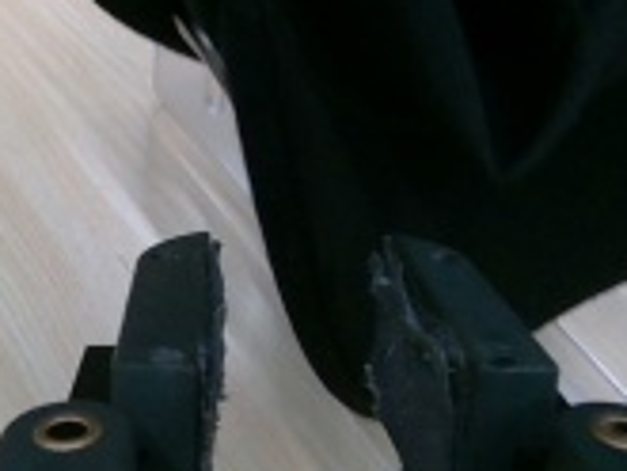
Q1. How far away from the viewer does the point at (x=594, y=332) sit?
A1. 27.4cm

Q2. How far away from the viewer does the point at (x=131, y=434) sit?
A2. 6.9cm

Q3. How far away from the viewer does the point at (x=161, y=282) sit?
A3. 9.1cm

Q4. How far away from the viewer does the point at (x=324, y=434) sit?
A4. 23.9cm

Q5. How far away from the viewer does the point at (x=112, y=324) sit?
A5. 24.6cm

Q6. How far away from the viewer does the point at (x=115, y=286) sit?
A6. 25.3cm

